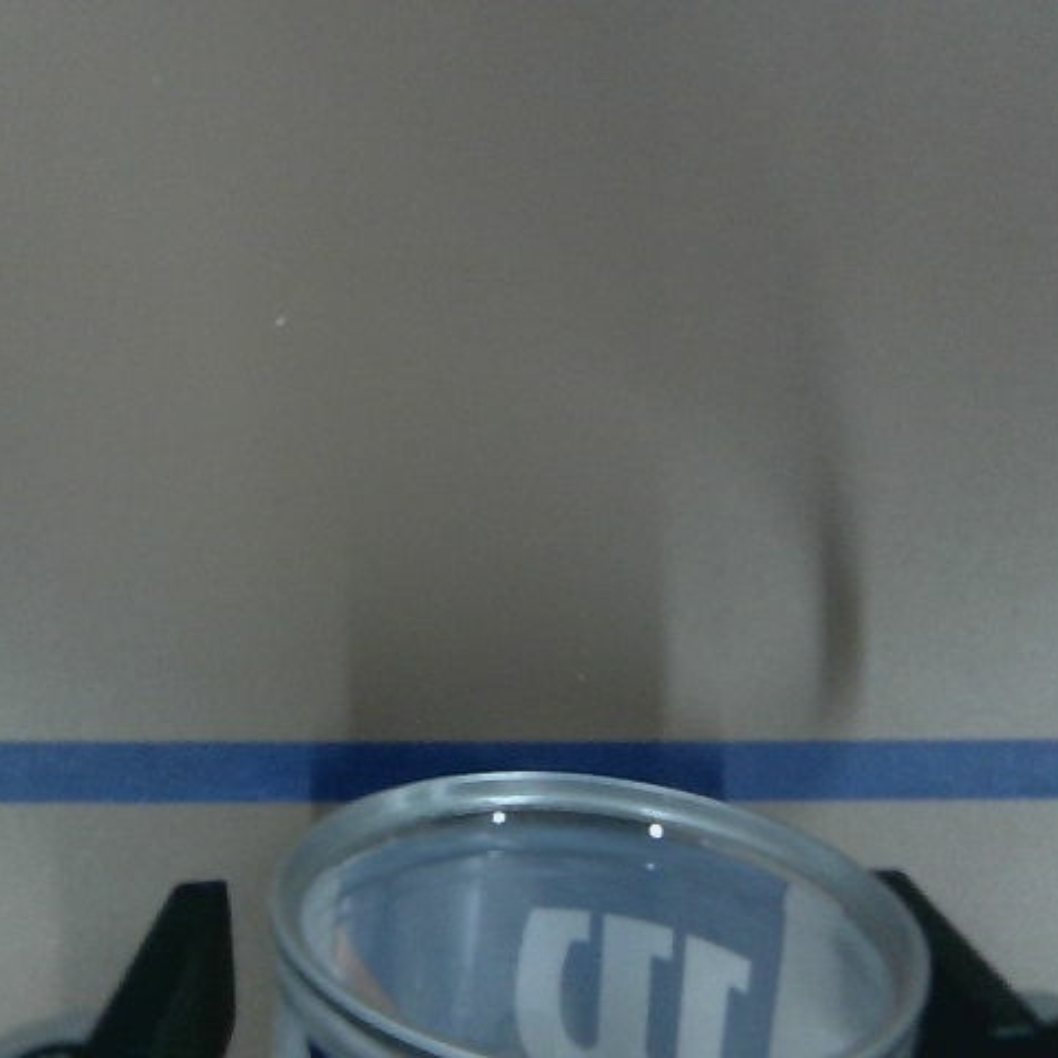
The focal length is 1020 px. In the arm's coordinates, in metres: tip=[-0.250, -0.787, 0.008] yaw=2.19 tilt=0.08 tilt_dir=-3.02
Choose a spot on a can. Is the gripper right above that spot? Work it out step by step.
Can: at (499, 913)
Spot straight below the gripper: (532, 900)
Gap right in the picture ~ -0.006 m
Gap up in the picture ~ -0.001 m
Picture right, in the arm's axes = (cos(yaw), sin(yaw)) = (cos(2.19), sin(2.19)) = (-0.580, 0.814)
Picture up, in the arm's axes = (-sin(yaw), cos(yaw)) = (-0.814, -0.580)
Move = gap right * picture right + gap up * picture up = -0.006 * (-0.580, 0.814) + (-0.001) * (-0.814, -0.580) = (0.004, -0.004) m
Goal = tip + move = (-0.250, -0.787) + (0.004, -0.004) = (-0.246, -0.791) m
Distance to move = sqrt(0.004**2 + (-0.004)**2) = 0.006 m
Lined up (within 0.02 m)? 0.006 < 0.02, so yes
